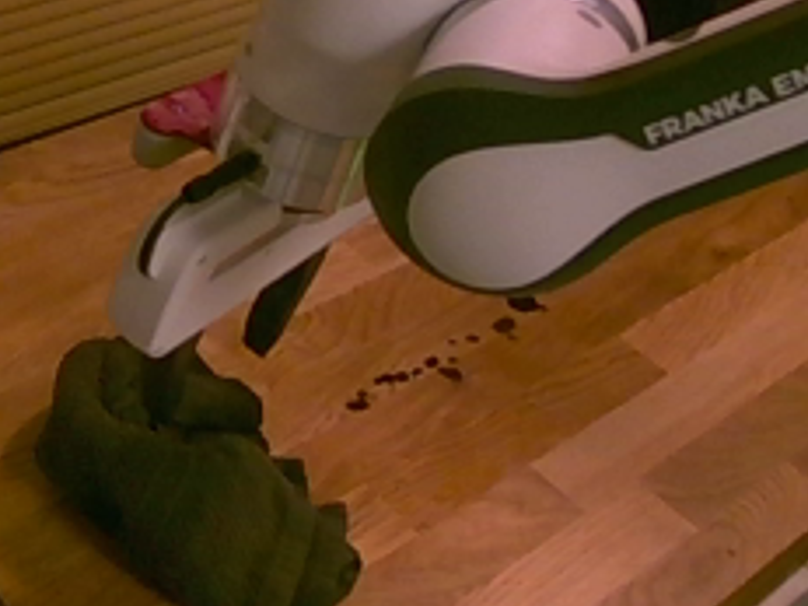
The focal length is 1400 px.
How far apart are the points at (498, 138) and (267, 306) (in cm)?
32.0
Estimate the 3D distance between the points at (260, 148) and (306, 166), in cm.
2.3
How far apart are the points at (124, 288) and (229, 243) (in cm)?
5.6
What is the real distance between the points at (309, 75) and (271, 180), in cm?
6.1
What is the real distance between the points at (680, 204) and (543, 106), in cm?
6.3
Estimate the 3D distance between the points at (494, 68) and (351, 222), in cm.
24.2
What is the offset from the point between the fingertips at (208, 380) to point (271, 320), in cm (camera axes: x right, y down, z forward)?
3.6, -3.3, 1.1
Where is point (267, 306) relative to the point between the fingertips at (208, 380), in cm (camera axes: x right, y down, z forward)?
3.4, -4.1, 0.9
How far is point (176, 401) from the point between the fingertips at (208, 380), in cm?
5.7
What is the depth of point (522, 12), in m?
0.58
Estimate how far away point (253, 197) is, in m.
0.67
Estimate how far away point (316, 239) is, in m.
0.74
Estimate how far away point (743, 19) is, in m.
0.50
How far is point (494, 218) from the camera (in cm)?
52.7
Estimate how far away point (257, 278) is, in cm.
70.8
